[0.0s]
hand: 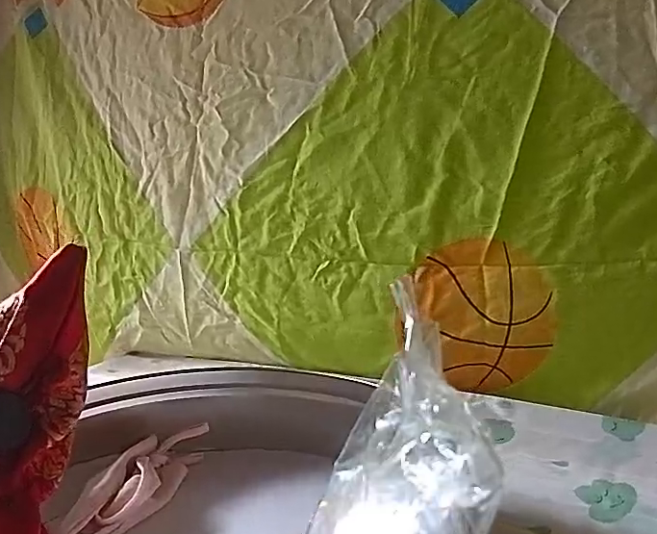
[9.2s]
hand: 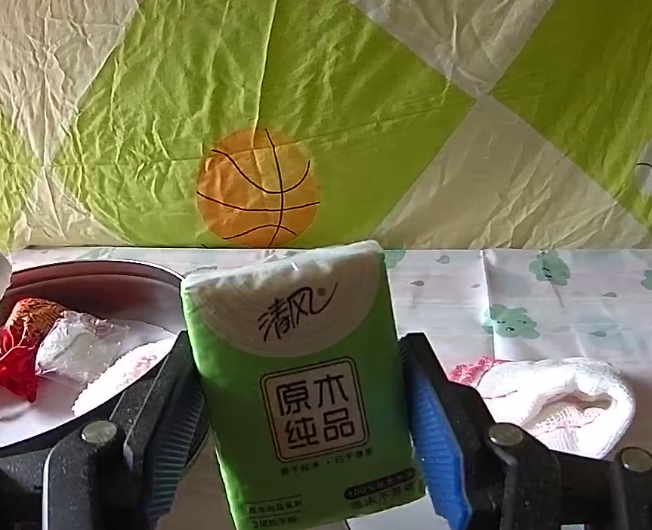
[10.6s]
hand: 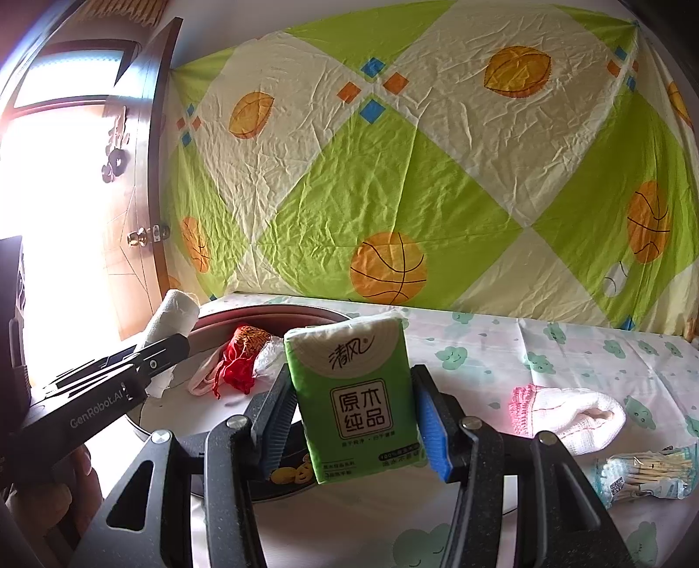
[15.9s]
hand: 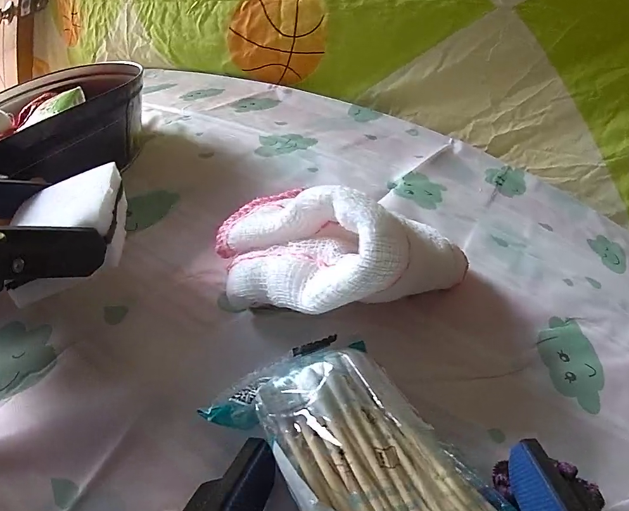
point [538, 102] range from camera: 33.6 cm.
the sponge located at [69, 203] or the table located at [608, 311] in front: The sponge.
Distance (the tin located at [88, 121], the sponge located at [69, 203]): 11.3 cm.
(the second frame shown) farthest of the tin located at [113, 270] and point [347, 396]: The tin located at [113, 270].
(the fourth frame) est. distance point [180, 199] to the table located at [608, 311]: 29.5 cm.
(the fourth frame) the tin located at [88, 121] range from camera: 21.8 cm.
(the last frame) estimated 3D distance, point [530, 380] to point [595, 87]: 32.5 cm.
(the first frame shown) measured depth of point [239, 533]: 28.7 cm.
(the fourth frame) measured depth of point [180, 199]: 24.6 cm.
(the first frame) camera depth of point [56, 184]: 71.3 cm.
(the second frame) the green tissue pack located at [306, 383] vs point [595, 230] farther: Point [595, 230].
